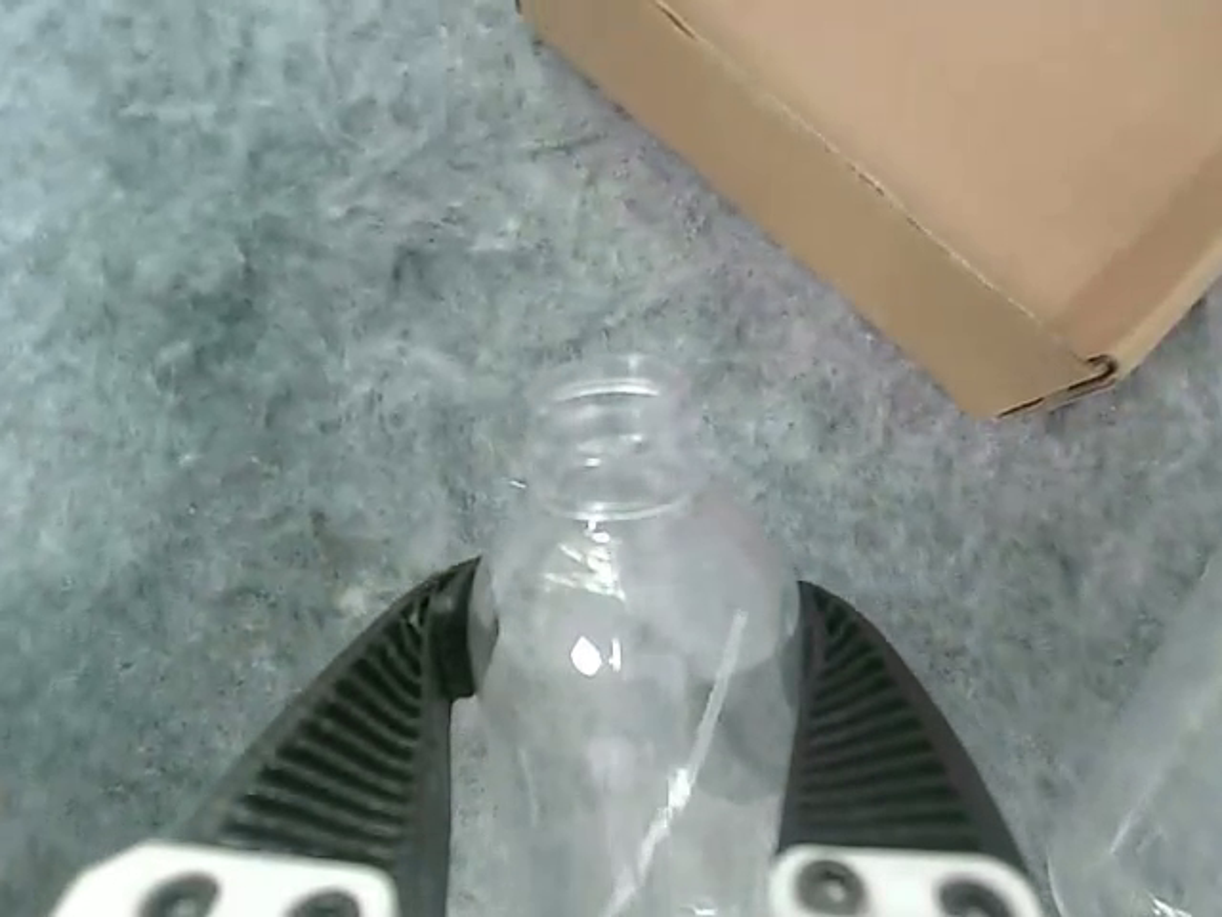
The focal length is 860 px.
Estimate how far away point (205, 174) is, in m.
0.213
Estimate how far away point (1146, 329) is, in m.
0.152
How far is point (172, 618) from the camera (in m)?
0.204
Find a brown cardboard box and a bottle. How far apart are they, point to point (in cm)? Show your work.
Brown cardboard box: pixel (995, 170), depth ≈ 20.8 cm
Bottle: pixel (634, 602), depth ≈ 11.7 cm
Offset in the image plane ≈ 12.5 cm
Depth offset = 20.8 − 11.7 = 9.1 cm
Total distance = √(offset in the image plane² + depth offset²) = √(12.5² + 9.1²) = 15.5 cm
